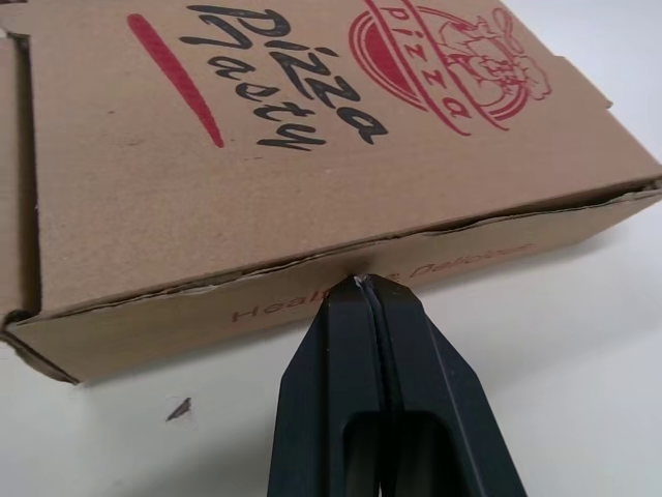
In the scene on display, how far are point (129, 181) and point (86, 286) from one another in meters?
0.026

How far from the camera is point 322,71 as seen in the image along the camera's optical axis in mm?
124

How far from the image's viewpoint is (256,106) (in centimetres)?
10.9

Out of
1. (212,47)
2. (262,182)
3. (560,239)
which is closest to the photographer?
(262,182)

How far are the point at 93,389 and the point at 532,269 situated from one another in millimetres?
150

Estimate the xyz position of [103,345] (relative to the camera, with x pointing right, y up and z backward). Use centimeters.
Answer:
(-4.8, -2.0, -8.5)

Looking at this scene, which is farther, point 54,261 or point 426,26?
point 426,26

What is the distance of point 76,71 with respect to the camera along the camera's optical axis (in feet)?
0.333

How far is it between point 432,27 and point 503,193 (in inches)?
3.29

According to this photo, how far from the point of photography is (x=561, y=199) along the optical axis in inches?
4.61

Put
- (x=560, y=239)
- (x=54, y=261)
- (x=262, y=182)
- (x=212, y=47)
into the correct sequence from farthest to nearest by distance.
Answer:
1. (x=560, y=239)
2. (x=212, y=47)
3. (x=262, y=182)
4. (x=54, y=261)

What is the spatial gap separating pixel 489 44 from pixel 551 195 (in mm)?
77

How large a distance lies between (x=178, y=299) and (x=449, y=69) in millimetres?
119

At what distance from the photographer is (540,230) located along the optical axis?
5.10 inches

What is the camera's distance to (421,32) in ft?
0.492

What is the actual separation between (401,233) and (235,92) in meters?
0.060

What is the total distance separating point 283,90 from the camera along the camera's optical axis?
11.5cm

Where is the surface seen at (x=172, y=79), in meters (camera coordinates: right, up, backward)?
(-0.043, 0.046, -0.108)

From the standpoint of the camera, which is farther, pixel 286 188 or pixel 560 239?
pixel 560 239

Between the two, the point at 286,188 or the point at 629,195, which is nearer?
the point at 286,188

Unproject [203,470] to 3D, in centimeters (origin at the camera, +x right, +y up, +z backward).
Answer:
(-3.2, -5.5, -10.1)

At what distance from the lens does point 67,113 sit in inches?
3.69

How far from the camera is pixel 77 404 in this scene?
0.344 ft
